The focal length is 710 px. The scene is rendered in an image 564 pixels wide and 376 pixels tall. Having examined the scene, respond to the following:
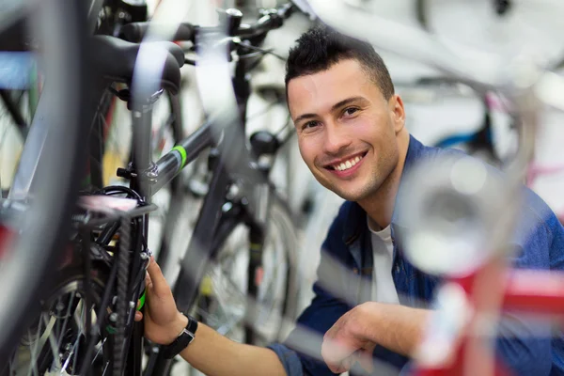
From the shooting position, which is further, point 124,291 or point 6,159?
point 6,159

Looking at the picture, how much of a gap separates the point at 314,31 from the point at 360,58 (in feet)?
0.41

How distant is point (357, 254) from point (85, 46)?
885 millimetres

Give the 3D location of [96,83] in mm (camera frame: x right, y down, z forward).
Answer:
(-205, -116, 785)

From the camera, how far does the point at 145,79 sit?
40.5 inches

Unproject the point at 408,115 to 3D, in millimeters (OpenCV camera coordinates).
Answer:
(504, -290, 2832)

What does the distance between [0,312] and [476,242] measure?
49cm

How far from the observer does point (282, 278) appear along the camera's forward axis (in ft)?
7.40

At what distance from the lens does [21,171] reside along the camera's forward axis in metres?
0.85

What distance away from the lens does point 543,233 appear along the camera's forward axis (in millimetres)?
1164

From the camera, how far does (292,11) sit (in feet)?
6.04

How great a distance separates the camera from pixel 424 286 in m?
1.27

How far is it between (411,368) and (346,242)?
0.66 meters

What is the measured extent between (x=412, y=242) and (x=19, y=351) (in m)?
0.59

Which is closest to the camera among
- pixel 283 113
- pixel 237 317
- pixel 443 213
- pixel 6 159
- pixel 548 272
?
pixel 443 213

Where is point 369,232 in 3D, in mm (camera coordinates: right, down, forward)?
(187, 95, 1511)

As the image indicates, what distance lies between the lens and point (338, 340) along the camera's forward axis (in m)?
1.15

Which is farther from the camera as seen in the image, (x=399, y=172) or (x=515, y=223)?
(x=399, y=172)

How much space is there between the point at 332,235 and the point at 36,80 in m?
0.81

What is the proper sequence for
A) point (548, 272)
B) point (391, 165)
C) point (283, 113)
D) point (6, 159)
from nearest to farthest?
1. point (548, 272)
2. point (391, 165)
3. point (6, 159)
4. point (283, 113)

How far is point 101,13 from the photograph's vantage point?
5.38 ft

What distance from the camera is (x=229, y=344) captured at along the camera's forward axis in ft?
4.65
